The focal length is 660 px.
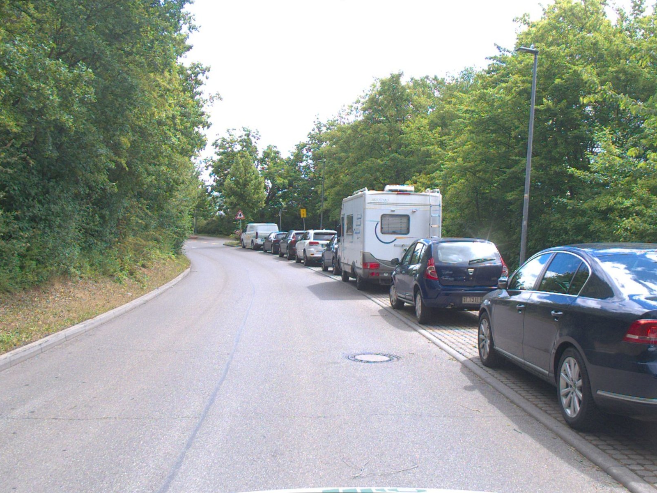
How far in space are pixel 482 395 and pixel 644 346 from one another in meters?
2.55

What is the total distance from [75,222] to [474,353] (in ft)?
30.9

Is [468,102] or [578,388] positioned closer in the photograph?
[578,388]

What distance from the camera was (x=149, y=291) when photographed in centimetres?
1759

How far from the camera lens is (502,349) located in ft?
24.9

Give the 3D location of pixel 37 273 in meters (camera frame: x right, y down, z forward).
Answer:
(-5.55, 0.50, 12.78)

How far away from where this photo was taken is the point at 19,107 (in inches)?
424

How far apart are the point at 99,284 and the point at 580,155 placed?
1417 centimetres

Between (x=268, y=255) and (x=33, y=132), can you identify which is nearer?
(x=33, y=132)

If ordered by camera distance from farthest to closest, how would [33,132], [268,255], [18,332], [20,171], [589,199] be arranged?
1. [268,255]
2. [589,199]
3. [20,171]
4. [33,132]
5. [18,332]

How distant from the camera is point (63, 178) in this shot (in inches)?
541

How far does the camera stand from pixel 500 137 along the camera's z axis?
81.1 feet

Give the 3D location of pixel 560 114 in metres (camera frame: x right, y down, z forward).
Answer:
(6.41, -3.49, 18.18)

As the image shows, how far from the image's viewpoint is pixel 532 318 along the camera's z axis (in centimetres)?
658

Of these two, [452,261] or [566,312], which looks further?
[452,261]

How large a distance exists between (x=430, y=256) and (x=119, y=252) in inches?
417

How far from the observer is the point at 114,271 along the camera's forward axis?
58.9 ft

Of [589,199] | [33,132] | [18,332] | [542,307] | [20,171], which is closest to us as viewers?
[542,307]

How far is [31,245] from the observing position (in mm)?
12421

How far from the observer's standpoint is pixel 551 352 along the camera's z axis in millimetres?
5998

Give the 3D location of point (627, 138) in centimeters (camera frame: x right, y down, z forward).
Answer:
(834, -287, 1834)

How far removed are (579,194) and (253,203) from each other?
42909 millimetres

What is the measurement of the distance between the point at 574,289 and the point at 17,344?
22.5ft
